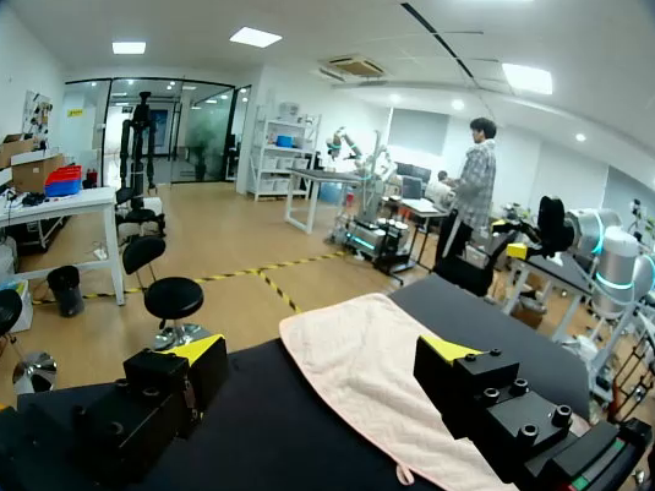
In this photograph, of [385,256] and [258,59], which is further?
[258,59]

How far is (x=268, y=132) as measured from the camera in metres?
3.60

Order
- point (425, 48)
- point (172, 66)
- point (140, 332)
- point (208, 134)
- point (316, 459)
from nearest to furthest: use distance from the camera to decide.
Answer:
point (316, 459) → point (140, 332) → point (425, 48) → point (172, 66) → point (208, 134)

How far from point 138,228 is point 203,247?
2.385 feet

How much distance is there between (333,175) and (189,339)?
268.6cm

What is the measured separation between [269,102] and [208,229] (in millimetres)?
2236

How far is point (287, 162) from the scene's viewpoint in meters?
4.00

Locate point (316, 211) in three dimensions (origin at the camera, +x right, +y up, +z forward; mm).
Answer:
(-169, 532, 4011)

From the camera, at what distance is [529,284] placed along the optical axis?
202.2cm

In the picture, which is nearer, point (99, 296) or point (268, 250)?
point (99, 296)

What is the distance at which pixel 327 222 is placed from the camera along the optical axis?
3.60m

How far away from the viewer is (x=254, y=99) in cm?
343.5

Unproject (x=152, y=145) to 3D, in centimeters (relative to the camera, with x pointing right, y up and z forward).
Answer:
(-172.3, 99.1, 199.7)

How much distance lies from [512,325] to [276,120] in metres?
3.81

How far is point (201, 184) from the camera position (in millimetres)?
4387

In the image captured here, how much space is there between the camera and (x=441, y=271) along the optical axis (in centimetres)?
196.2

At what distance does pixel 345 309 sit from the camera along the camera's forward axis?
57.5 cm

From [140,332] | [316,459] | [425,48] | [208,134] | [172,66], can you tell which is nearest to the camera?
[316,459]

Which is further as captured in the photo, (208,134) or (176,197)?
(208,134)

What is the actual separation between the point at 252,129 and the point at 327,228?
1.99 meters

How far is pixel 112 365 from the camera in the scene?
2.823 ft

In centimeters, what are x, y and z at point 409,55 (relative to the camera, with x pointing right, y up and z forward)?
(105.6, 236.2, 249.1)

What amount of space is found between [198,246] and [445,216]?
2343 mm
